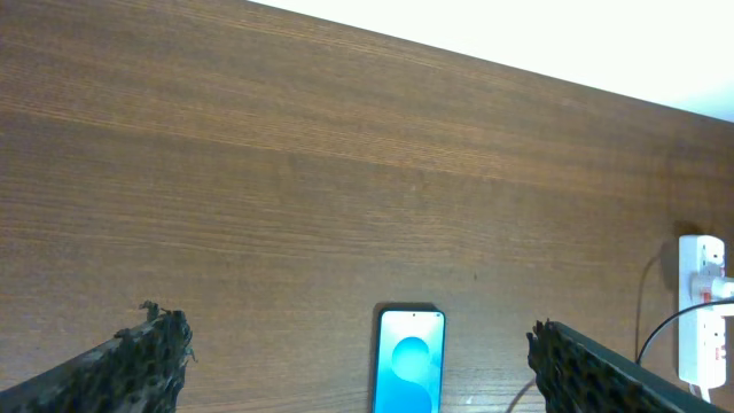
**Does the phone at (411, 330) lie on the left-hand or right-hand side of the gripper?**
right

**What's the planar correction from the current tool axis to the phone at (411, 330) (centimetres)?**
4.7 to the right, then 22.0 down

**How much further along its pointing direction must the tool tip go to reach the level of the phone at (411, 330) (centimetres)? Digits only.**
22.6

